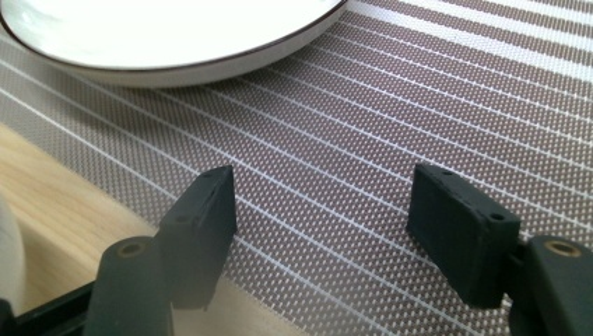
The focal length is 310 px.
camera depth of the point at (95, 87)	0.15 m
distance from the point at (79, 14) to the point at (272, 139)	0.13 m
the point at (287, 140) depth	0.13 m
larger camera distance the point at (79, 14) or the point at (44, 31)	the point at (79, 14)
estimated depth of the point at (17, 188)	0.12 m
